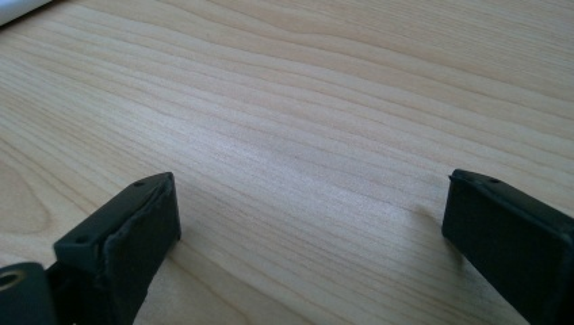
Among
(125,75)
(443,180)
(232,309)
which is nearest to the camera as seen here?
(232,309)

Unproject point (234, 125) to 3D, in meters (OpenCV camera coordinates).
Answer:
(-0.021, -0.015, 0.120)

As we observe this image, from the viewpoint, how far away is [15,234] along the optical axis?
9.8cm

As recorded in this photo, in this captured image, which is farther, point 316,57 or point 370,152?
point 316,57

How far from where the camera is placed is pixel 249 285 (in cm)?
9.3

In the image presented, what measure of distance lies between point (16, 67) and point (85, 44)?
0.030 m

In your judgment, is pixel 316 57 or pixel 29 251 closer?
pixel 29 251

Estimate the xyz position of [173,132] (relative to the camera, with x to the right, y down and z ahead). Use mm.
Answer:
(-45, -12, 118)

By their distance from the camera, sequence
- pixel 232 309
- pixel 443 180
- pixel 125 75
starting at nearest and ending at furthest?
pixel 232 309
pixel 443 180
pixel 125 75

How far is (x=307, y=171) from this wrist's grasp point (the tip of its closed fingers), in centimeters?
0.3

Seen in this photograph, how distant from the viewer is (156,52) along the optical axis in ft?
0.454

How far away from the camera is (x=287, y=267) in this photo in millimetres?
96

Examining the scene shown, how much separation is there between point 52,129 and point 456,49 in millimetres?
183

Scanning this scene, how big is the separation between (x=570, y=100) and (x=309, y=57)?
11.6 centimetres

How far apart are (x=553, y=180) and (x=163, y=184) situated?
13.7 centimetres

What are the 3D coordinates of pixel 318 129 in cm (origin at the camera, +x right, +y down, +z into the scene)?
(1.3, -1.3, 12.0)

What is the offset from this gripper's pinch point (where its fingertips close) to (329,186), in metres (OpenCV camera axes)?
(0.007, 0.002, -0.004)

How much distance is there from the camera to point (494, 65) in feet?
0.449

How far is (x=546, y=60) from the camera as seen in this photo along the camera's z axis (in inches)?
5.45

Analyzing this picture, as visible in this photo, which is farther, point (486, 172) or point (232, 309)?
point (486, 172)

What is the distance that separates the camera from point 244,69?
0.438 ft

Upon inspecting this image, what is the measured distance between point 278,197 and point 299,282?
0.097ft

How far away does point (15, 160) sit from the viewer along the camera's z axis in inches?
4.38

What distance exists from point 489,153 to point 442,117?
0.023 meters

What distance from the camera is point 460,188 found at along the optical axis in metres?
0.079

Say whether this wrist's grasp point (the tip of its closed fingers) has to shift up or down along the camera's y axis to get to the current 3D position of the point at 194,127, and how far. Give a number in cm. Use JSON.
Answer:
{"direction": "up", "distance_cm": 2.0}

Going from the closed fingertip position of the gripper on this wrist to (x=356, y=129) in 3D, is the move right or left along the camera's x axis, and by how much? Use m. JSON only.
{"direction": "right", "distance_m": 0.020}
